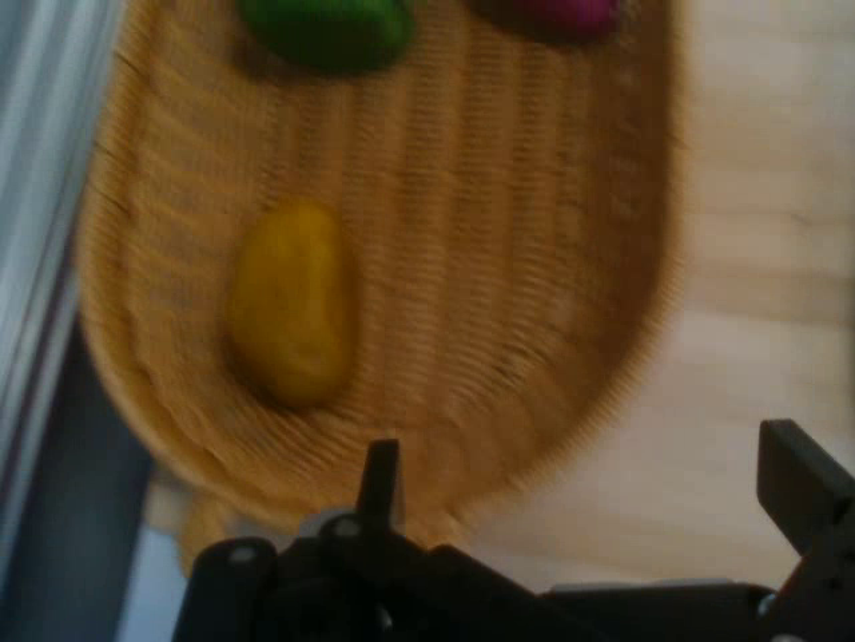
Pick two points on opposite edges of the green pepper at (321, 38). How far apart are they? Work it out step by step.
Real size ≈ 7.9 cm
Opposite edges: (255, 38), (409, 38)
Size in the image = 409 - 255 = 154 px
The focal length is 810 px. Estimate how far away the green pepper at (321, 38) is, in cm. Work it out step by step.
Depth = focal length · real size / size in the image = 810 · 7.9 / 154 = 41.6 cm
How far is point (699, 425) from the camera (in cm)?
36.6
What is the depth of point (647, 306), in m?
0.34
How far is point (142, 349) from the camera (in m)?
0.38
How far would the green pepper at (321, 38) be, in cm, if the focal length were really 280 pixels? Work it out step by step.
Depth = focal length · real size / size in the image = 280 · 7.9 / 154 = 14.4 cm
